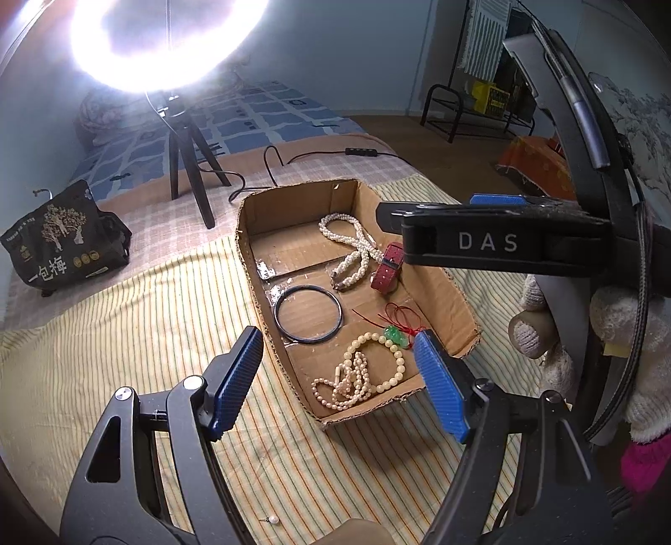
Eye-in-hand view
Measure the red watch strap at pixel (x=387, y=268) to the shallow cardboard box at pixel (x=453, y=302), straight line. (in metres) about 0.076 metres
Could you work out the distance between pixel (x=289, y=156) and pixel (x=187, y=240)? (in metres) about 0.284 metres
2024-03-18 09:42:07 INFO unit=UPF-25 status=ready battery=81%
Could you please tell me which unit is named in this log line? UPF-25
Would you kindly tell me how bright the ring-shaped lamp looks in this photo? Very bright and overexposed.
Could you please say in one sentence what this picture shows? A hand-held gripper is positioned over a striped cloth, with an open cardboard box of jewelry and other small accessories between its jaws.
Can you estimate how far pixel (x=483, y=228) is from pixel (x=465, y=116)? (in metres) about 2.586 metres
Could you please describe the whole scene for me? The photo looks down on a surface covered with striped and checked cloths in what appears to be a bedroom. An open box holding beaded strands, a dark ring and a red strap-like item sits in the middle, framed by black gripper jaws with blue pads. Behind it are a lit ring lamp on a stand, a dark bag with a tree design, and a black metal rack.
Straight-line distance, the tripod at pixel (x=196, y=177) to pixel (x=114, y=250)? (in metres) about 0.161 metres
